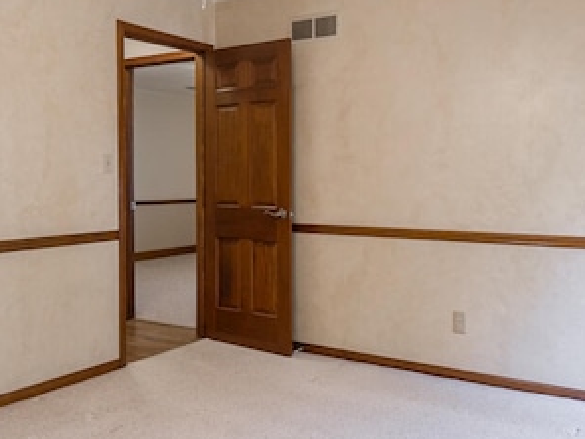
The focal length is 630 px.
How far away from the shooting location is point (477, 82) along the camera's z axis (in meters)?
3.63

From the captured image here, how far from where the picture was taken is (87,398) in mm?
3510

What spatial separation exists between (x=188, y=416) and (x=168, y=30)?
251 centimetres

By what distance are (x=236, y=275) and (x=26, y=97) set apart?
1833mm

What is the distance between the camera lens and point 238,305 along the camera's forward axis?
453 centimetres

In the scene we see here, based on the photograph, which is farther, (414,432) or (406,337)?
(406,337)

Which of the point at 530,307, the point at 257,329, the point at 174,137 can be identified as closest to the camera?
the point at 530,307

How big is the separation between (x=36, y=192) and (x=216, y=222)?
4.52ft

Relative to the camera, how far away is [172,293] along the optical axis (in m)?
6.36

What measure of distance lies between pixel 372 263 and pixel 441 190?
666 millimetres

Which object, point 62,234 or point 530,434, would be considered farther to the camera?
point 62,234

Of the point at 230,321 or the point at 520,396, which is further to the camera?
the point at 230,321

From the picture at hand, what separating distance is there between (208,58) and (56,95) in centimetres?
131

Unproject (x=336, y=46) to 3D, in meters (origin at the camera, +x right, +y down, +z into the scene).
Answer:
(0.30, -1.15, 4.12)

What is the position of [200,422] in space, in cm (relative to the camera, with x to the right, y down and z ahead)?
(-44, 97, 315)

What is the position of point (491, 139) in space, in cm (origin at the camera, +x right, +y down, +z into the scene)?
(115, -47, 361)

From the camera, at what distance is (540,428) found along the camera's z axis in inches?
120

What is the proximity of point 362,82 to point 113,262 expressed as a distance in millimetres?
1938

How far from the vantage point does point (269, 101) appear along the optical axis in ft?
13.9

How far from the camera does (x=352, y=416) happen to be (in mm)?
3206

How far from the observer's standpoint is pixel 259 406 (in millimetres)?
3357

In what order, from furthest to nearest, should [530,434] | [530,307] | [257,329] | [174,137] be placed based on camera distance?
[174,137] → [257,329] → [530,307] → [530,434]

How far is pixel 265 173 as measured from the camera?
169 inches
